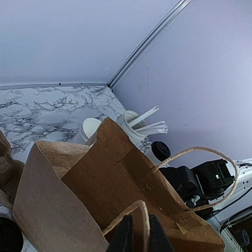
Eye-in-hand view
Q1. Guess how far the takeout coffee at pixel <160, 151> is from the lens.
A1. 62.2cm

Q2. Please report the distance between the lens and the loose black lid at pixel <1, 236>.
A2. 25.5cm

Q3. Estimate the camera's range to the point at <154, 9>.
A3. 66.9cm

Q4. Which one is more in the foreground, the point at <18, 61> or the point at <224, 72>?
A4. The point at <18, 61>

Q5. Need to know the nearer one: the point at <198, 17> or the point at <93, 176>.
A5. The point at <93, 176>

